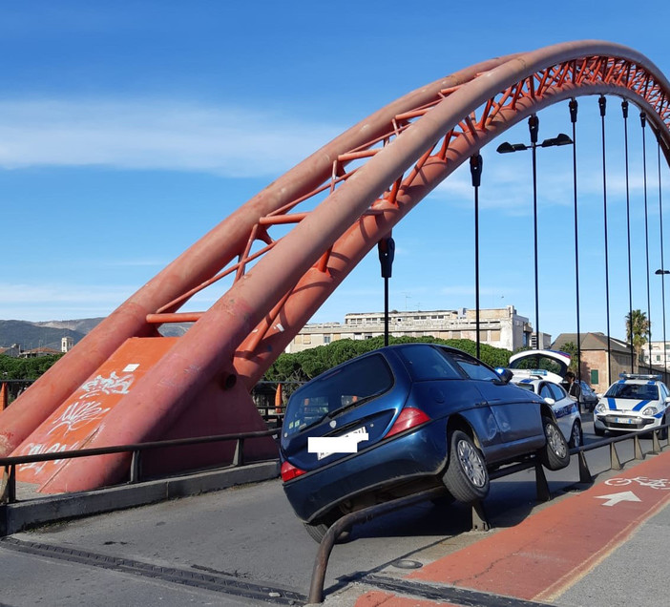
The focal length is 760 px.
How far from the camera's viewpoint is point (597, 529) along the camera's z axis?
7051mm

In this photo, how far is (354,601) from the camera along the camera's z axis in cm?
478

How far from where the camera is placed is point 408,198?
1711 cm

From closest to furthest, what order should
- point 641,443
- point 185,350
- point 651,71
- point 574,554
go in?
point 574,554 < point 185,350 < point 641,443 < point 651,71

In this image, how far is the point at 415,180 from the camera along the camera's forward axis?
1753 centimetres

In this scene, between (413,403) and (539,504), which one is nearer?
(413,403)

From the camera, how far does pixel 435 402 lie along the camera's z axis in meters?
6.24

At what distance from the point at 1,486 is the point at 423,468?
438 centimetres

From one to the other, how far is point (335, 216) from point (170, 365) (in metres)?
4.16

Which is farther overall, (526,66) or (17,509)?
(526,66)

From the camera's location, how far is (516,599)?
188 inches

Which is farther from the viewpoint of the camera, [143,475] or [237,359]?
[237,359]

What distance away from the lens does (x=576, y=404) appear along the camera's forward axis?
1655 centimetres

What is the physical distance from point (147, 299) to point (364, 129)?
697cm

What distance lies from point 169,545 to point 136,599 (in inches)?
69.6

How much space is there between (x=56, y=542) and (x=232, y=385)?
477cm

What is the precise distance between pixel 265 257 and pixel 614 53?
21.7 metres

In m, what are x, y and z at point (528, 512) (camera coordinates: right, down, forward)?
(2.02, 2.18, 7.99)

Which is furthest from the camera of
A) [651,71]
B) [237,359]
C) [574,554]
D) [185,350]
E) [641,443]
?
[651,71]

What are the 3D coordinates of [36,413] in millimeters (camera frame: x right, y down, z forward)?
(-4449, 1644, 11398)

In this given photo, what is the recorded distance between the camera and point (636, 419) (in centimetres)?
1847

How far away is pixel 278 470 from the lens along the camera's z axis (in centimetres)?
1114

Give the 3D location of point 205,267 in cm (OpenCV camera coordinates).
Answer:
(-241, -67, 1423)
